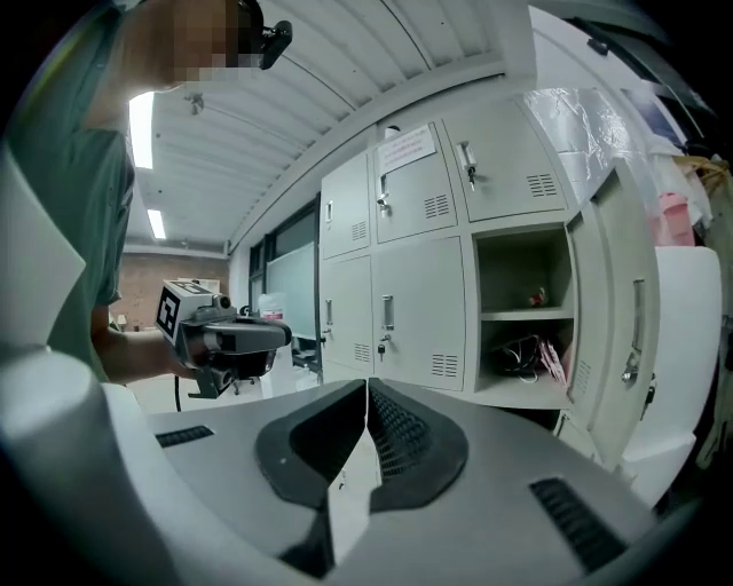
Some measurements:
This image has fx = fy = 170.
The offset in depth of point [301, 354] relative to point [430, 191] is 173 cm.
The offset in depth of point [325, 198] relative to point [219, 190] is -109 cm.
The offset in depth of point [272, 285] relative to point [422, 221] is 230 cm.
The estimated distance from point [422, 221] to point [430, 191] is 10 cm.
